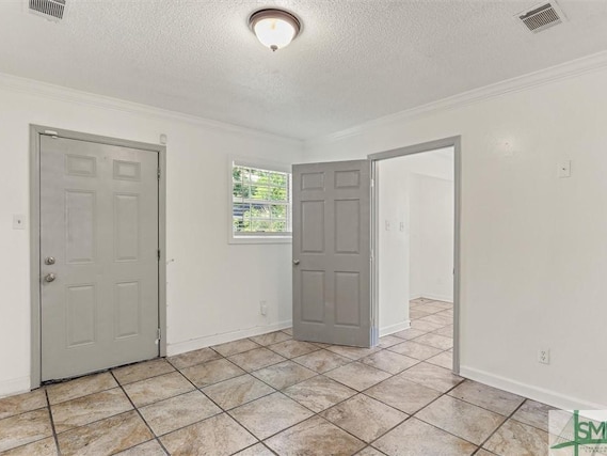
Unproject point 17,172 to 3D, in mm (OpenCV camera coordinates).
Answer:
(-2263, -440, 2846)

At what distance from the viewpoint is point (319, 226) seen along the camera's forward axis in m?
3.99

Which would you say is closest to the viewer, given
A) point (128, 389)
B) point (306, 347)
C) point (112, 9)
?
point (112, 9)

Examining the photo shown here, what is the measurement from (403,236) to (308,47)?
2787mm

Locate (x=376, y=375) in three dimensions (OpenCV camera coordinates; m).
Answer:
(0.65, 1.30, 3.05)

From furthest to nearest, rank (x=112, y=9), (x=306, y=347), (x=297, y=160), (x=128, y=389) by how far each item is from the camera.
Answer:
1. (x=297, y=160)
2. (x=306, y=347)
3. (x=128, y=389)
4. (x=112, y=9)

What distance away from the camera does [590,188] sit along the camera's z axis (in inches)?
91.1

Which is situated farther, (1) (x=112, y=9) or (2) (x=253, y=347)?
(2) (x=253, y=347)

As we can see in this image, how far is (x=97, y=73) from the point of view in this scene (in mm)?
2705

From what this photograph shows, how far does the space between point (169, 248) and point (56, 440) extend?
1.79 m

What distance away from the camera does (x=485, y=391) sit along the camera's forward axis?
271 cm

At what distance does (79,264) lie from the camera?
3121mm

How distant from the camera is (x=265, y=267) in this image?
4342 mm

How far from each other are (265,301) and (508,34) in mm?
3545

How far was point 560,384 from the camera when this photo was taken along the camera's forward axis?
96.3 inches

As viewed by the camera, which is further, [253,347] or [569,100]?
[253,347]

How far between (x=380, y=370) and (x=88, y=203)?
3022mm

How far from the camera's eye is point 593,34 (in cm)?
204

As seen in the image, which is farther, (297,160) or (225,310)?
(297,160)

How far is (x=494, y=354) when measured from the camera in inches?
111

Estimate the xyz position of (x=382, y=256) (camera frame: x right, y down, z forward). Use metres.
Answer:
(0.94, 0.34, 4.09)

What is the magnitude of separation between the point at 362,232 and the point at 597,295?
2057 millimetres

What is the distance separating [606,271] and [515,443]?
1272 mm
